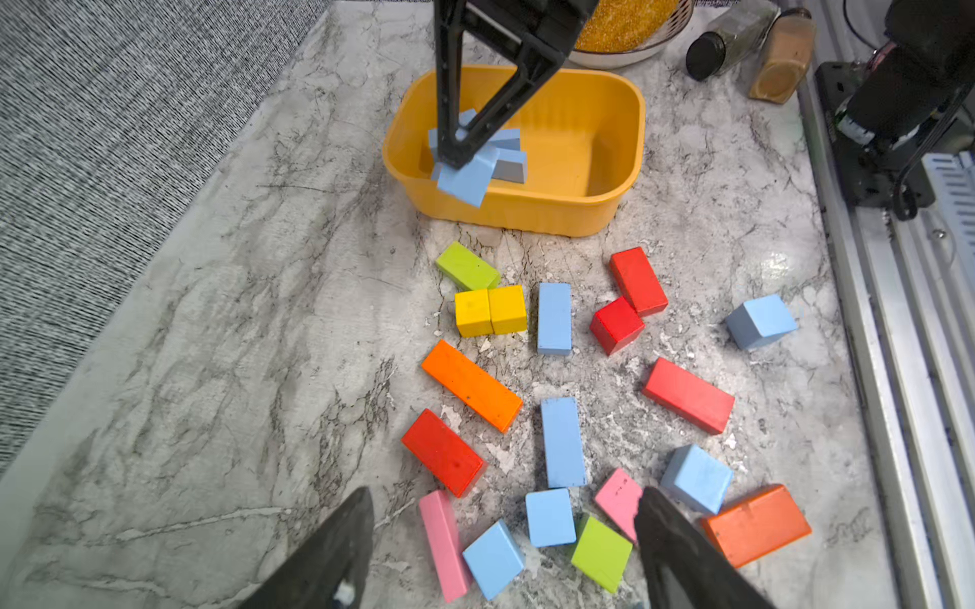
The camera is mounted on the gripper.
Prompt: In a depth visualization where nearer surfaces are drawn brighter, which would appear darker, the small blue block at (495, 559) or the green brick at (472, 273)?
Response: the green brick

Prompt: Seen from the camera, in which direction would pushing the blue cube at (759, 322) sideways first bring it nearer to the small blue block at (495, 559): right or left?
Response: left

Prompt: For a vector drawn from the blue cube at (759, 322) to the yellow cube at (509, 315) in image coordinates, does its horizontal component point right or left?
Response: left

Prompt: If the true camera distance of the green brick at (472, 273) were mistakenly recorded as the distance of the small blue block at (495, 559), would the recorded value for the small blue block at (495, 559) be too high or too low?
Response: too high

